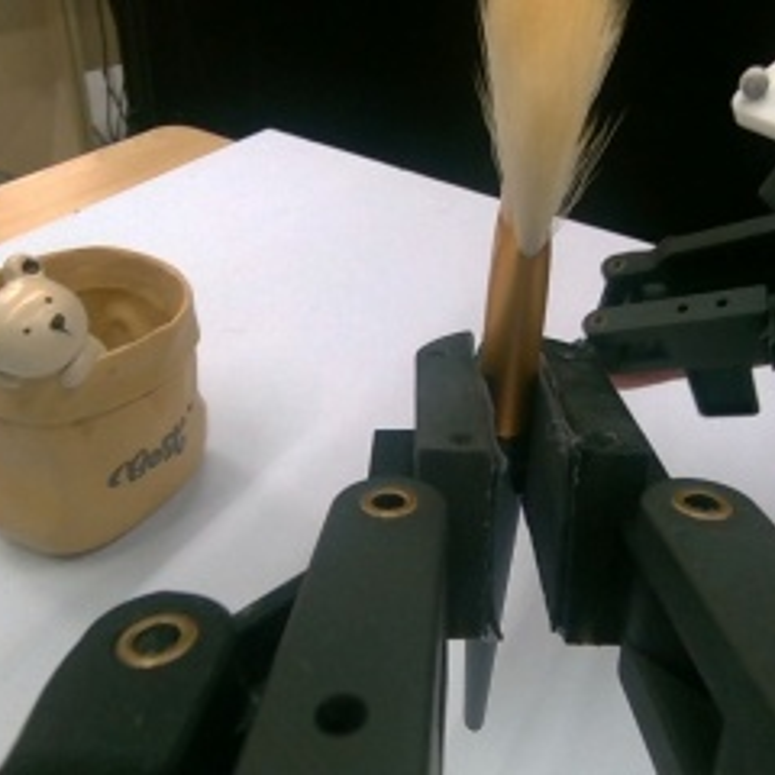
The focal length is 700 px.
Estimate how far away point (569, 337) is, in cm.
38.9
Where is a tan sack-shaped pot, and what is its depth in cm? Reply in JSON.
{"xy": [75, 402], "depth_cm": 20.6}
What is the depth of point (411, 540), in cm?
6.9
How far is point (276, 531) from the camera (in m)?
0.262
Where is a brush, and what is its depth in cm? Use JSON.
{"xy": [518, 305], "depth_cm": 9.5}
